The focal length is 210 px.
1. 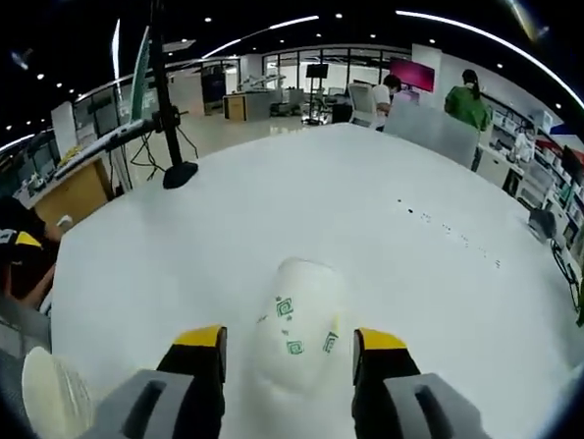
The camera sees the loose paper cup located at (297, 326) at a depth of 4.6 inches.
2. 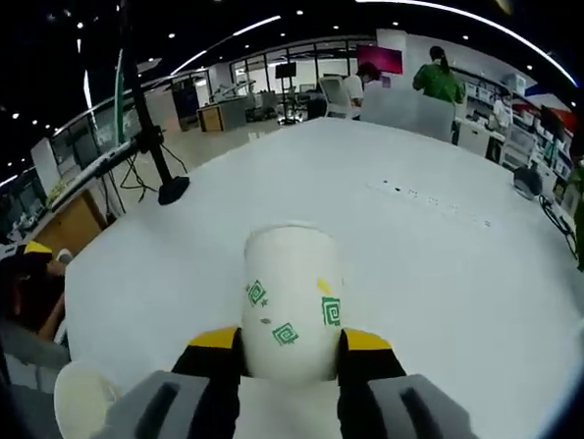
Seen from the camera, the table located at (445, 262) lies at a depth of 8.5 inches.
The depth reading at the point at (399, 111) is 30.0 inches.
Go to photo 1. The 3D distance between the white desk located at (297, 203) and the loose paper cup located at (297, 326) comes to 9.3 inches.
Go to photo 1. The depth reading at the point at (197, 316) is 6.9 inches.
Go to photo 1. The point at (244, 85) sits 170.4 inches from the camera.
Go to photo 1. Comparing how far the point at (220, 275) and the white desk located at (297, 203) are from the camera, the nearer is the point at (220, 275).
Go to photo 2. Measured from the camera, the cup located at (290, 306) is 3.4 inches away.
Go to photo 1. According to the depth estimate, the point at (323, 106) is 175.6 inches from the camera.
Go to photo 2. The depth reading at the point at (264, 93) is 176.7 inches.
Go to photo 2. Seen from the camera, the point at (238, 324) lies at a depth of 7.2 inches.
